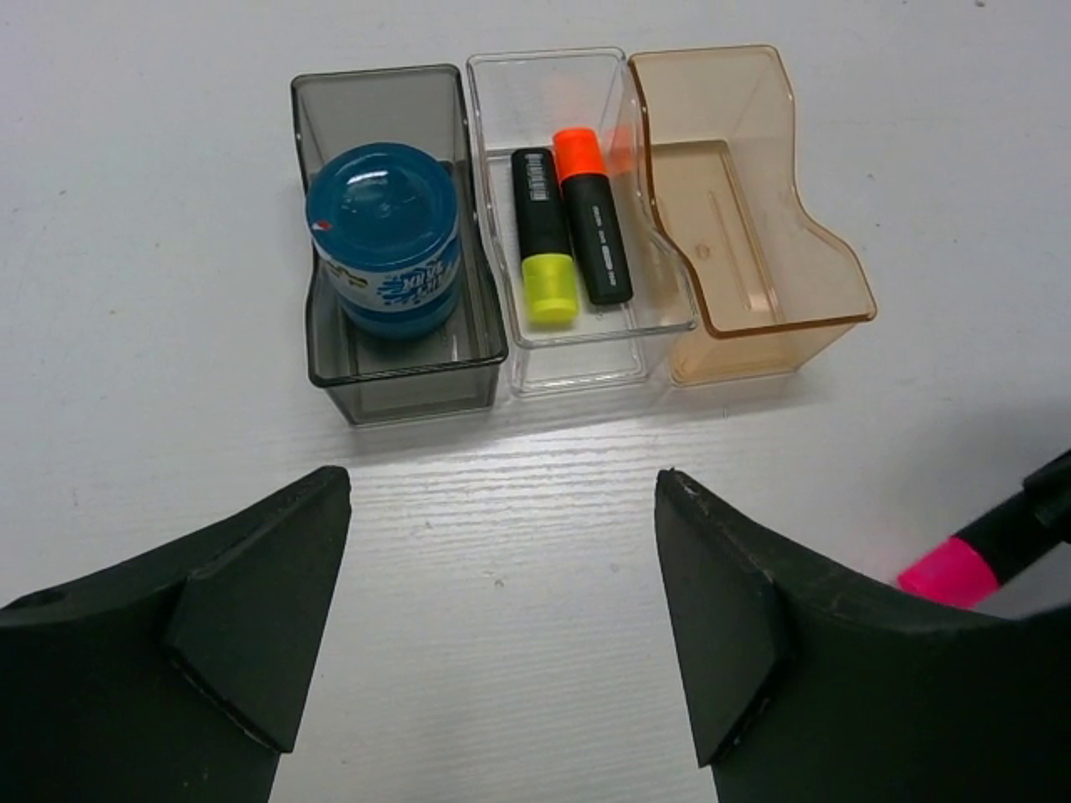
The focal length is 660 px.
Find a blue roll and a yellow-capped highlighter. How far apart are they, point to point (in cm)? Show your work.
Blue roll: pixel (387, 235), depth ≈ 27.5 cm
Yellow-capped highlighter: pixel (543, 235), depth ≈ 34.3 cm
Offset across the image ≈ 7.0 cm
Depth offset = 34.3 - 27.5 = 6.8 cm
Distance = sqrt(offset across the image^2 + depth offset^2) = sqrt(7.0^2 + 6.8^2) = 9.8 cm
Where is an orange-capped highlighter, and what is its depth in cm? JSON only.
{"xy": [591, 218], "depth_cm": 34.9}
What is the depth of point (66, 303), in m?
0.331
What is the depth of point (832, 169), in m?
0.394
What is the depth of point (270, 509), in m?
0.114
